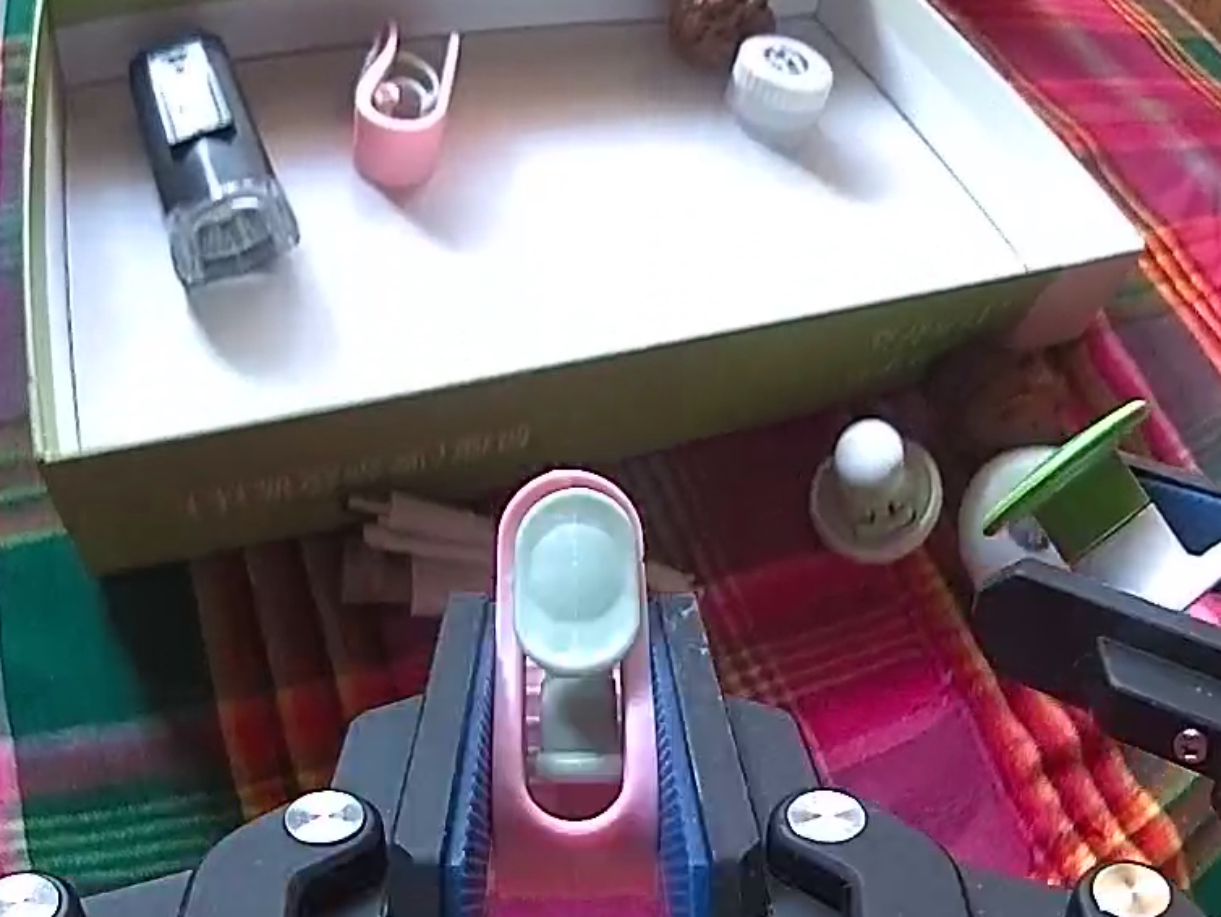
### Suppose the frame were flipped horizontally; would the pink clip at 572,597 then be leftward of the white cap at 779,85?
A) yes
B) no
B

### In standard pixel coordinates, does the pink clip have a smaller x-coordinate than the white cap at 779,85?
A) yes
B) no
A

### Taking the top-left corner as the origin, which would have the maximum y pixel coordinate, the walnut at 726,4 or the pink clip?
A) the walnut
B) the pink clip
B

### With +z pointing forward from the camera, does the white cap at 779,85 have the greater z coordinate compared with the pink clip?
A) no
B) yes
B

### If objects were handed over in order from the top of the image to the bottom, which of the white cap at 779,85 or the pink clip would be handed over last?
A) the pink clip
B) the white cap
A

